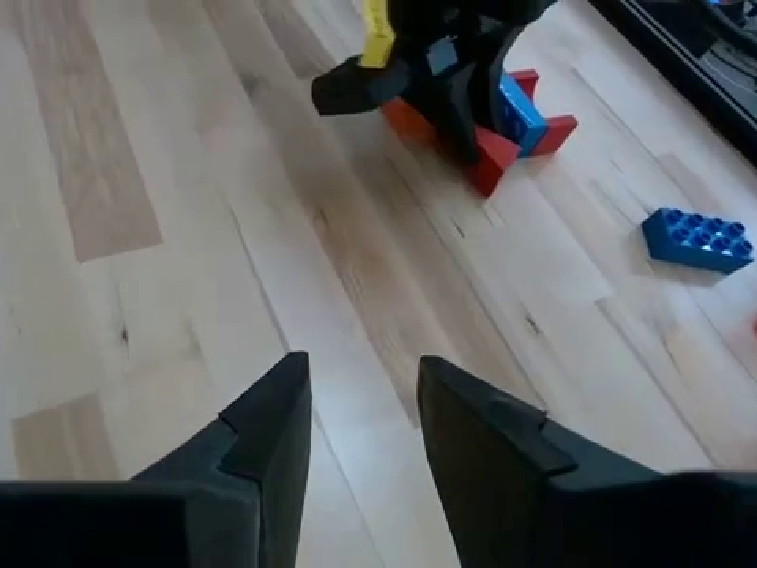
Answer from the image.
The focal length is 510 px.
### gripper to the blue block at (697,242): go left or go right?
To line up with the blue block at (697,242), the gripper must shift right.

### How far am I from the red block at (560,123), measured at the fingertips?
The distance from the fingertips to the red block at (560,123) is 34 cm.

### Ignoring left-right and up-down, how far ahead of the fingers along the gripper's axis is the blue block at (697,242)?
Along the tool axis, the blue block at (697,242) sits beyond the tool tip by 24 cm.

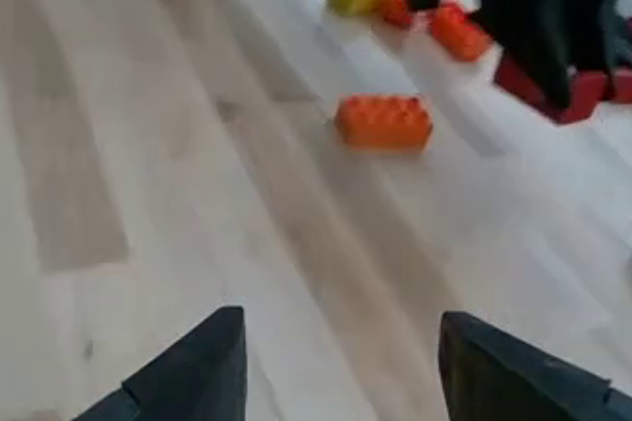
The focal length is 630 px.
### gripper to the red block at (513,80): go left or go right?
To line up with the red block at (513,80), the gripper must shift right.

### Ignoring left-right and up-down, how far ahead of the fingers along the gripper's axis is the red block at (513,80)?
Along the tool axis, the red block at (513,80) sits beyond the tool tip by 31 cm.

